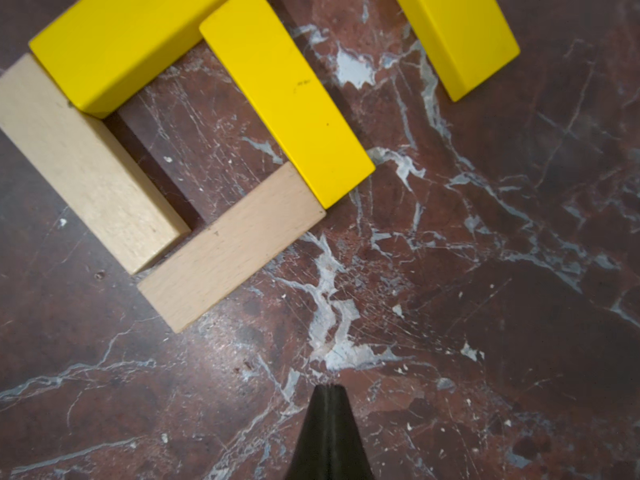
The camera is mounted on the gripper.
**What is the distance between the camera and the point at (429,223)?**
14.4 centimetres

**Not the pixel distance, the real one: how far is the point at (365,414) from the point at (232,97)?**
17.6 centimetres

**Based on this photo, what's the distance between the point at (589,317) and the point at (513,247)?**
6.6 centimetres

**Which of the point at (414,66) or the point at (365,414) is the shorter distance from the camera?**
the point at (414,66)

